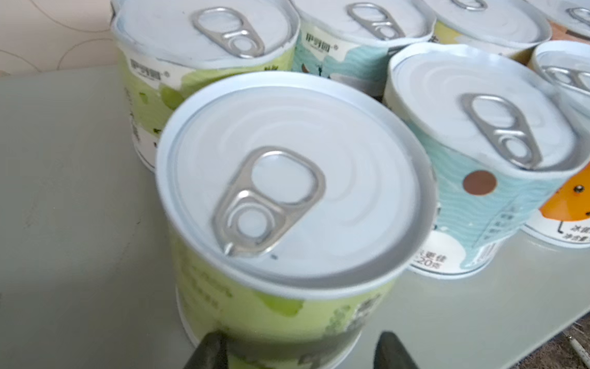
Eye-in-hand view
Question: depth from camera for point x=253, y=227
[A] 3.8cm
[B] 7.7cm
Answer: B

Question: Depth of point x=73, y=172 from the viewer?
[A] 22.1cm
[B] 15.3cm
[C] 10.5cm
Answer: B

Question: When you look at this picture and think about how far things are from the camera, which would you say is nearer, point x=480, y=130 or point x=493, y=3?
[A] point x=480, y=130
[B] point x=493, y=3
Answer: A

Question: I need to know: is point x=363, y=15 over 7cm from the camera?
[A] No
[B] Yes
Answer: B

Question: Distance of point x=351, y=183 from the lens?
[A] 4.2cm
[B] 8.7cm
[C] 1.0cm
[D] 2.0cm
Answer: B

